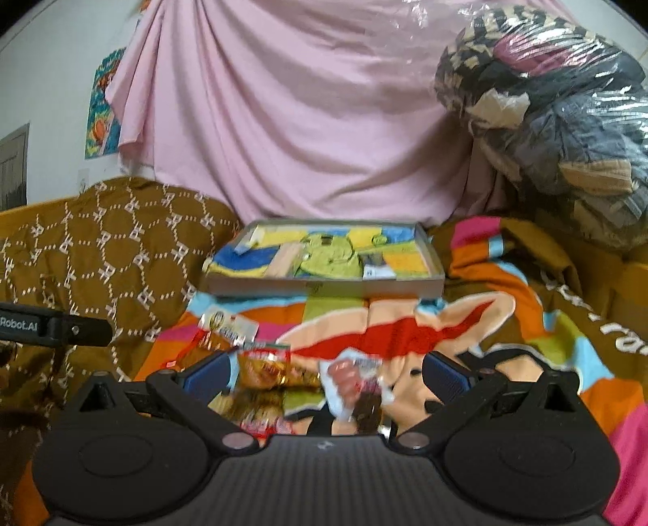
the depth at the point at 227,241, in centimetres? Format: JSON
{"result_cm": 56.9}

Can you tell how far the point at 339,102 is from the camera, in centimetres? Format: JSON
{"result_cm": 58.8}

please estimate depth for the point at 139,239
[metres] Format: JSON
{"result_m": 0.459}

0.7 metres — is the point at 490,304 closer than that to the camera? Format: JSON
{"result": true}

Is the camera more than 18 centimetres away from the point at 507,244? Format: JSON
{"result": true}

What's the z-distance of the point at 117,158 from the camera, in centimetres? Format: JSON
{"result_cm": 68.8}

